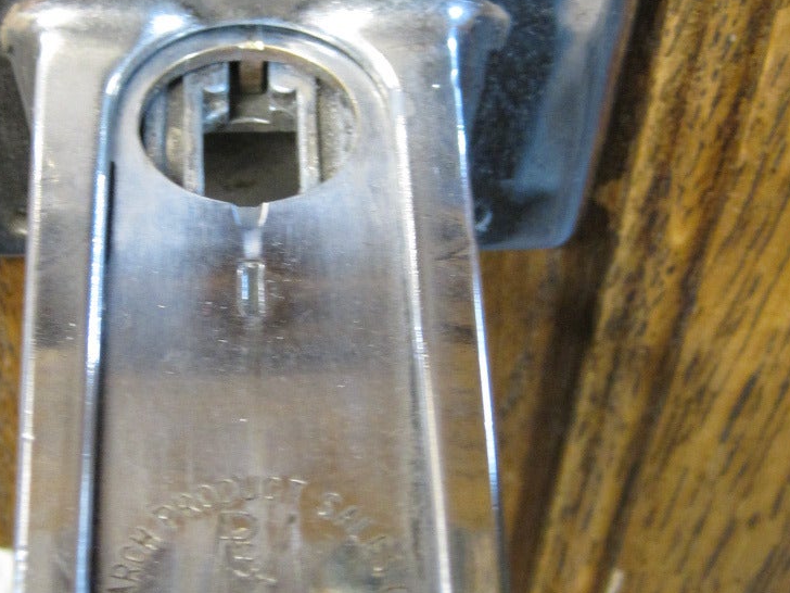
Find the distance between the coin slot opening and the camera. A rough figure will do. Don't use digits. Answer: Eleven inches
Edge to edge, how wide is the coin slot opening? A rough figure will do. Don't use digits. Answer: One inch
